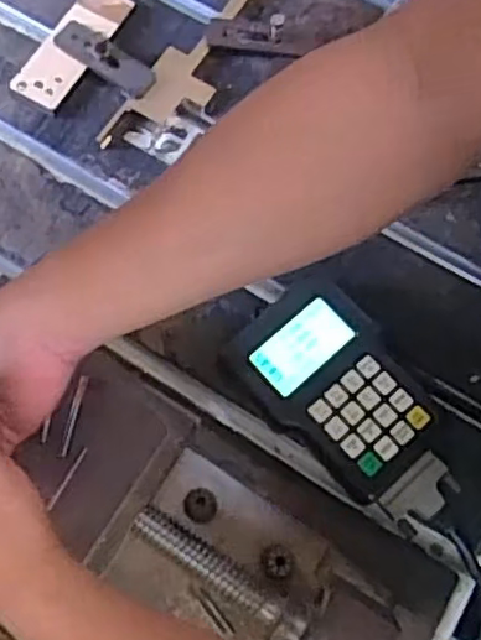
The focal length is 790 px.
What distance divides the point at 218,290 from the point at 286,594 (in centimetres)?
19.7

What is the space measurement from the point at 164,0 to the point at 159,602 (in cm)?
51.1

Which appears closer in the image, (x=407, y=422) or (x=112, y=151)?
(x=407, y=422)

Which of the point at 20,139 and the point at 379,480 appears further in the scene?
the point at 20,139

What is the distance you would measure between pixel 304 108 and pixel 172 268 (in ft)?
0.33

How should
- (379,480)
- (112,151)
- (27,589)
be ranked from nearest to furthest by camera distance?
1. (27,589)
2. (379,480)
3. (112,151)

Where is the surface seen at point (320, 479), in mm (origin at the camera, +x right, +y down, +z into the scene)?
(57, 115, 598)

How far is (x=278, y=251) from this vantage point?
0.39 meters

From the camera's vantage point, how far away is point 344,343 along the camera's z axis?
584mm

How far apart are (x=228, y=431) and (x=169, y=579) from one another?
0.13 meters

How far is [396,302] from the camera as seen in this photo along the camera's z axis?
0.63 m

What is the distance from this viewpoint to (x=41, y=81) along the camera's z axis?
655 millimetres

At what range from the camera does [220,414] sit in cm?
60.1

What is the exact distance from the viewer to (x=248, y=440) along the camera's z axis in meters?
0.60

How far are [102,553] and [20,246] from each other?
0.871 feet

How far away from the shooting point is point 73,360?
41.4 cm

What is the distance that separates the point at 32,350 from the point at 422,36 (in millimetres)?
239

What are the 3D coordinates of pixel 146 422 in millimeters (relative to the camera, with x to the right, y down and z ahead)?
(-60, 64, 503)

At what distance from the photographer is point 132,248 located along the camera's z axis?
0.39 meters

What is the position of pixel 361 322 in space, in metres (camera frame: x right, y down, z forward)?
(0.088, 0.000, 0.589)

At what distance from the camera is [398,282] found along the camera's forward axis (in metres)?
0.63

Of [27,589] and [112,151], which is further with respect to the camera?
[112,151]

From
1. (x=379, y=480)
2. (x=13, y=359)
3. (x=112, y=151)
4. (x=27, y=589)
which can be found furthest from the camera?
(x=112, y=151)
